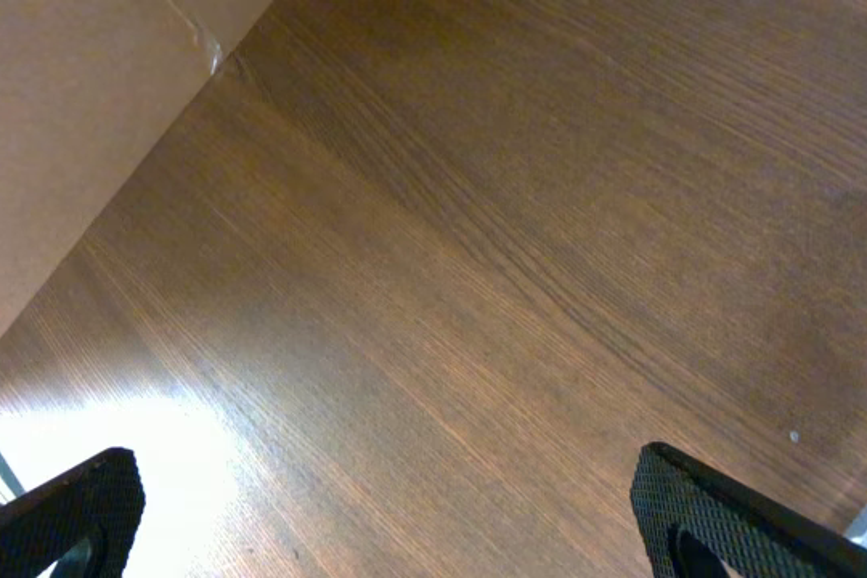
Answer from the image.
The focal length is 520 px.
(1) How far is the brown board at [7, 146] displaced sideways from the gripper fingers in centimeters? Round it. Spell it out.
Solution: left twenty-eight centimetres
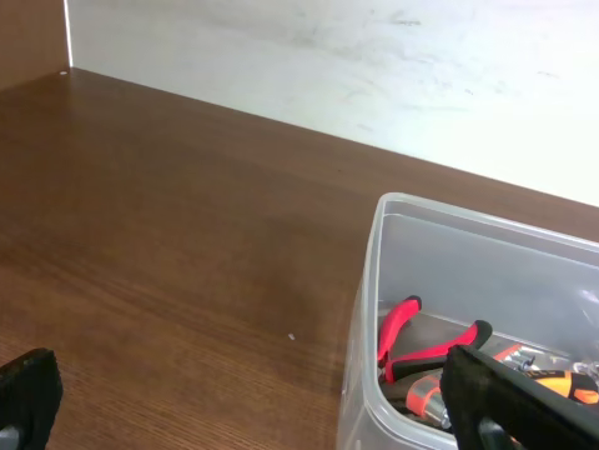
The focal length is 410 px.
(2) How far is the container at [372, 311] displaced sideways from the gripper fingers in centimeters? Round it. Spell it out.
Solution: right six centimetres
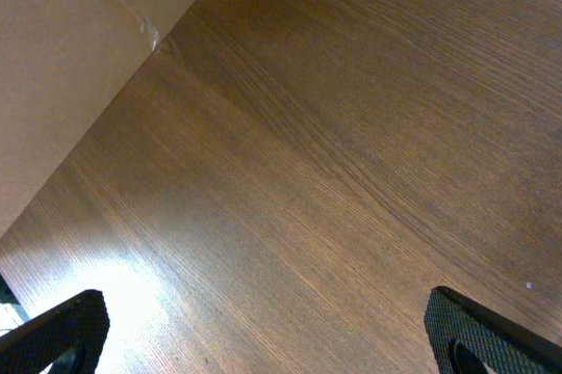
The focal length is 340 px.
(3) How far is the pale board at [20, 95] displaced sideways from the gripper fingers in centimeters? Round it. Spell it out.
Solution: left twenty-eight centimetres
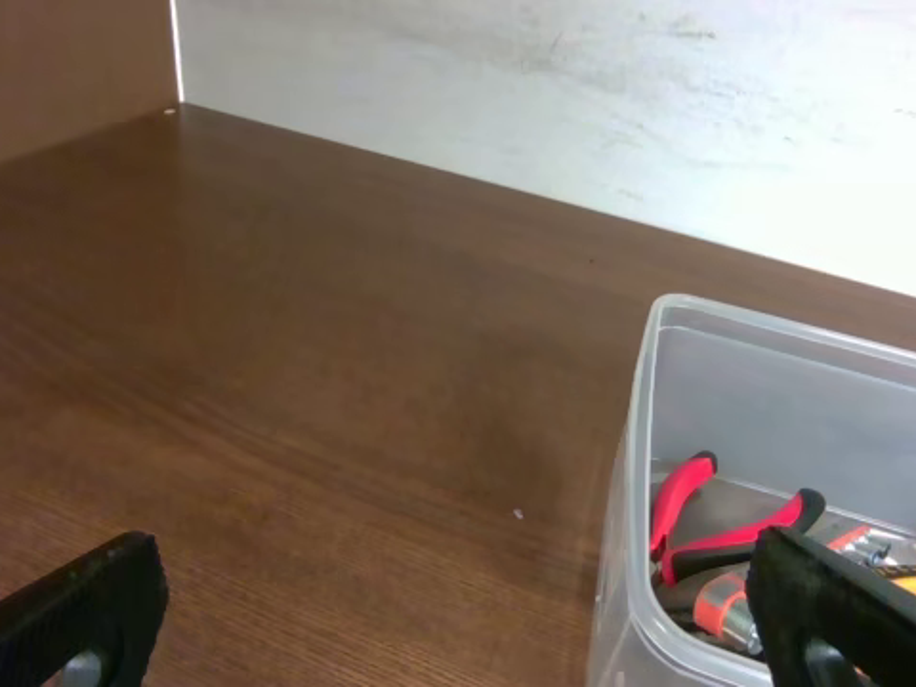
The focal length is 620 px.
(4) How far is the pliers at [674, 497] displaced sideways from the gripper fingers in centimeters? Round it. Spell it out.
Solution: right eleven centimetres
